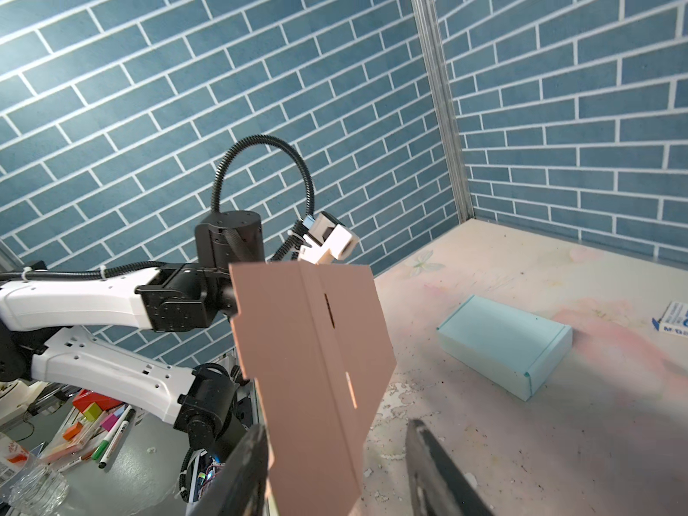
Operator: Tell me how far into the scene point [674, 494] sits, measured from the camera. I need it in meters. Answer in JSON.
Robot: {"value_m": 0.278}
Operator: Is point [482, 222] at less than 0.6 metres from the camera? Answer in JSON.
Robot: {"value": false}
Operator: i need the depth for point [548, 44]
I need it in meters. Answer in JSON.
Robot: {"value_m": 0.540}
